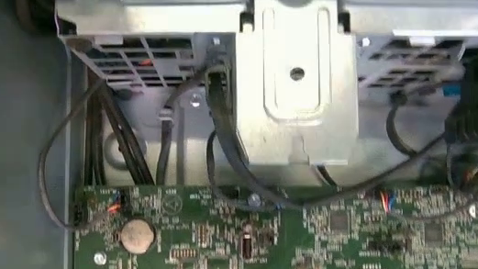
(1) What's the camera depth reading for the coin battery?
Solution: 217 mm
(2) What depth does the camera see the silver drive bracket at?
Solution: 144 mm
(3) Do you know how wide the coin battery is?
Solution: 20 mm
